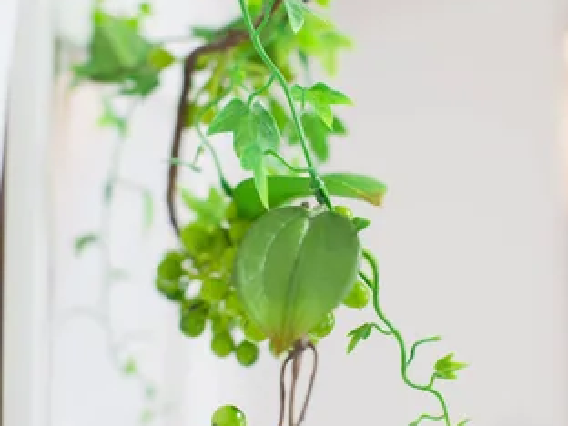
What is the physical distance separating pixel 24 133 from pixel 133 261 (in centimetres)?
24

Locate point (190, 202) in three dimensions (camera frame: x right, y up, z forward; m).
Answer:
(-0.06, 0.01, 0.83)

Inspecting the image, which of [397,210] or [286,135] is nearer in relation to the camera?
[286,135]

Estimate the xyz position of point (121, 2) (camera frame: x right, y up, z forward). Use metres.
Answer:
(-0.15, 0.19, 1.11)

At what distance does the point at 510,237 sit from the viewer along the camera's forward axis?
7.82ft

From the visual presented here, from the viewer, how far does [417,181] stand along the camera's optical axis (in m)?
2.38

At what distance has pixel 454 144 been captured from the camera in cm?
239

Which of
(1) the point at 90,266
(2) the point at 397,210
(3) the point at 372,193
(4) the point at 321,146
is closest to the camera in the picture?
(3) the point at 372,193

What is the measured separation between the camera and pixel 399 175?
2376 mm

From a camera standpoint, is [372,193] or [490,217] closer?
[372,193]

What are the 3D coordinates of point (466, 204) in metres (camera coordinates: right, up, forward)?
(0.36, 0.02, 2.39)

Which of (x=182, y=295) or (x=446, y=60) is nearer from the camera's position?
(x=182, y=295)

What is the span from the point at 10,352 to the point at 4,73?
0.18 m

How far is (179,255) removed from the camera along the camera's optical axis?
28.8 inches

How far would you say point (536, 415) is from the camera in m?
2.38

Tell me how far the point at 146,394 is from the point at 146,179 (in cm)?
19

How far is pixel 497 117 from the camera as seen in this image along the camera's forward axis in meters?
2.40

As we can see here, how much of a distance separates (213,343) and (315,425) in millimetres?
976

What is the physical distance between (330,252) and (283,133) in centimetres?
24

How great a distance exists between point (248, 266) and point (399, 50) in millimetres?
1821

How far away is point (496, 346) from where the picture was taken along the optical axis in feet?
7.73

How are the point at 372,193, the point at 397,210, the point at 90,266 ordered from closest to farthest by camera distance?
the point at 372,193 < the point at 90,266 < the point at 397,210

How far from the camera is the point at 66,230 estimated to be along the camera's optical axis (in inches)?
34.2
